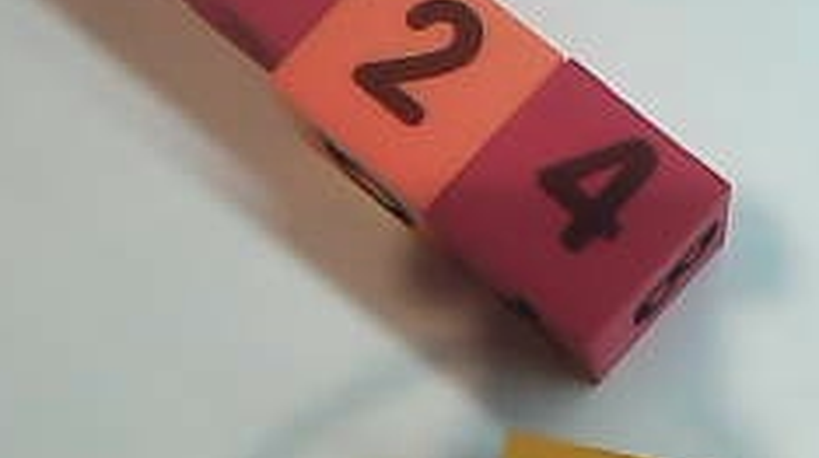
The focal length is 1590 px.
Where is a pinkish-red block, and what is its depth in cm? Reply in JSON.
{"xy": [579, 211], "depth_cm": 36.5}
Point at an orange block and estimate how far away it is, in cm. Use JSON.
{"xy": [414, 68], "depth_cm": 37.4}
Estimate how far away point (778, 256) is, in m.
0.412
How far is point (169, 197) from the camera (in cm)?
42.2
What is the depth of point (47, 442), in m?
0.409
